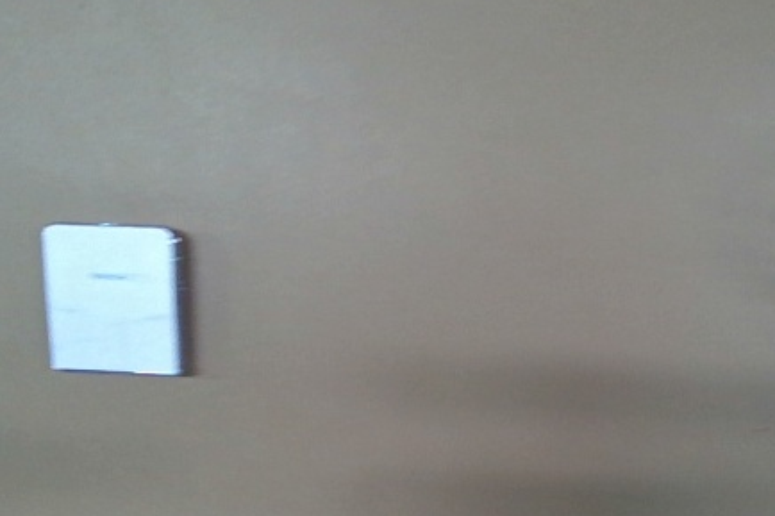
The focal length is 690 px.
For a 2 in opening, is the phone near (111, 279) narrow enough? no
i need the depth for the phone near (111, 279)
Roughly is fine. 39 cm
